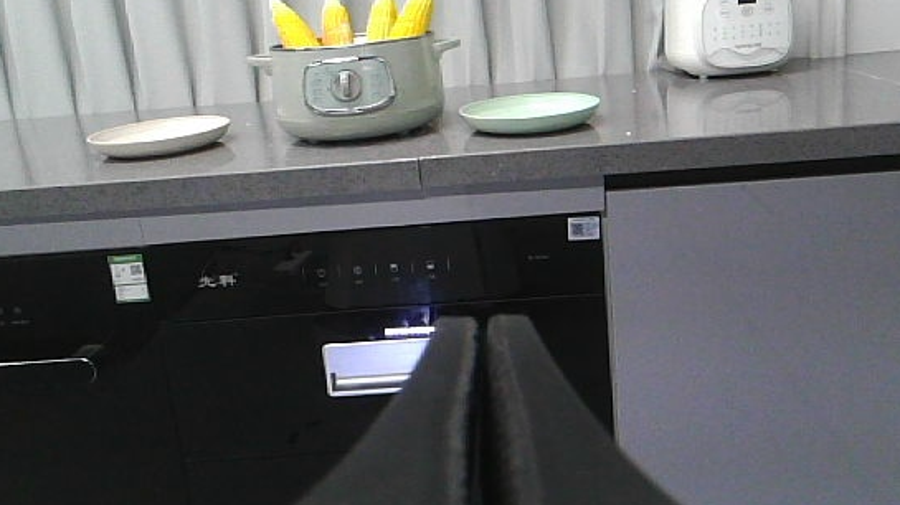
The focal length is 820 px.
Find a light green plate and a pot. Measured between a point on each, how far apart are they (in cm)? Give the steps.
Light green plate: pixel (529, 119), depth ≈ 107.2 cm
Pot: pixel (364, 89), depth ≈ 109.6 cm
Offset in the image plane ≈ 22.4 cm
Depth offset = 109.6 − 107.2 = 2.4 cm
Distance = √(offset in the image plane² + depth offset²) = √(22.4² + 2.4²) = 22.5 cm
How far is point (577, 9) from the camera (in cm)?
163.1
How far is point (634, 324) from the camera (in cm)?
107.9
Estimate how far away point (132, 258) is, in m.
1.09
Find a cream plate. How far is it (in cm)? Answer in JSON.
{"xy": [159, 136], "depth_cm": 126.4}
